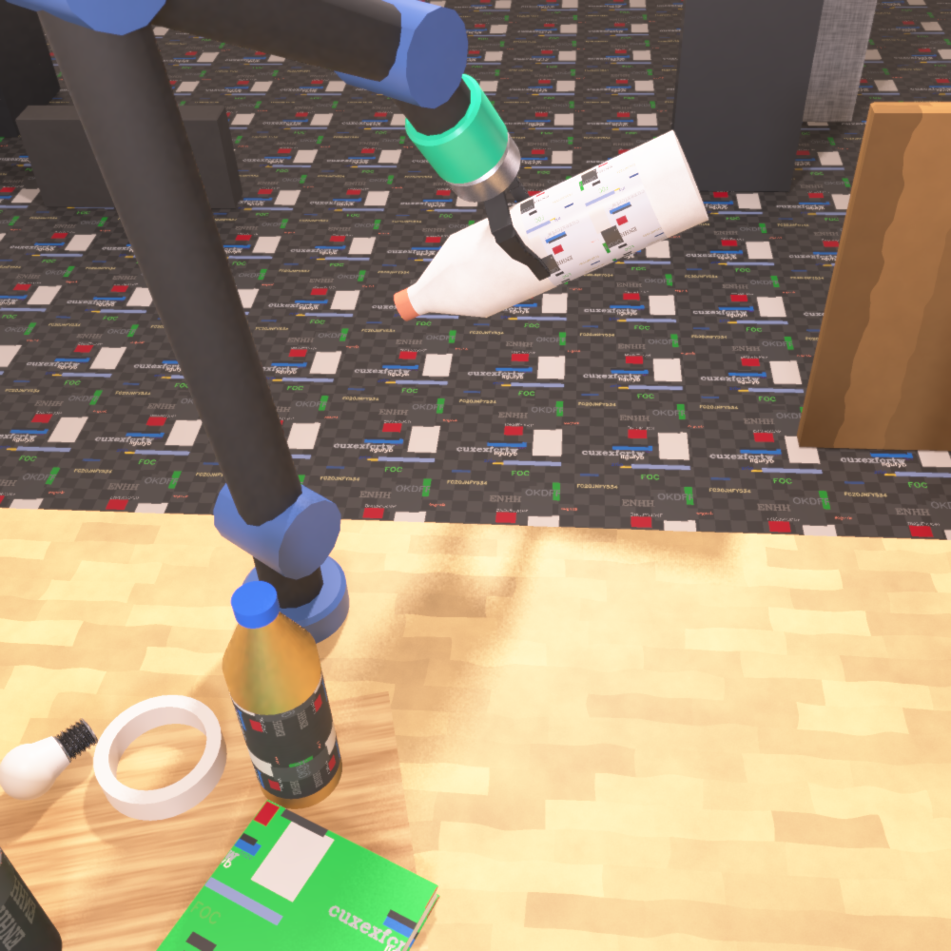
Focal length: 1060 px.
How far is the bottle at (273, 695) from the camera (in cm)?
72.9
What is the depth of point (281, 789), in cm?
79.5
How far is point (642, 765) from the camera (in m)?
0.830
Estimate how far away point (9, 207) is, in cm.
293.0
